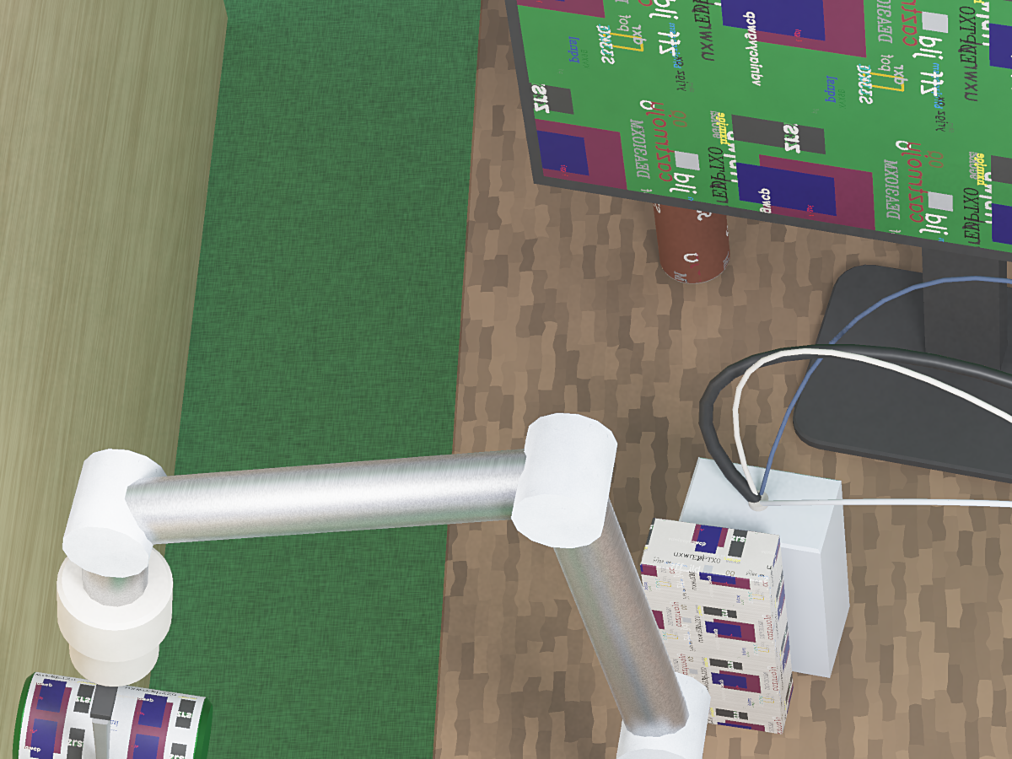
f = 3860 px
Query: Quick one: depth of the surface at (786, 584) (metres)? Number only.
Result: 2.58
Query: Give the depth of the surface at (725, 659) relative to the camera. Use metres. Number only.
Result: 2.58
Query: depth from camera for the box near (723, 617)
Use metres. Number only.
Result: 2.54
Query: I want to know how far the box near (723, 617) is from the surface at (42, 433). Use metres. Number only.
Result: 0.75
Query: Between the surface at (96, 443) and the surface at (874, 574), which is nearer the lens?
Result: surface at (874, 574)
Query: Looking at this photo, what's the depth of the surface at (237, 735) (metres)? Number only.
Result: 3.41
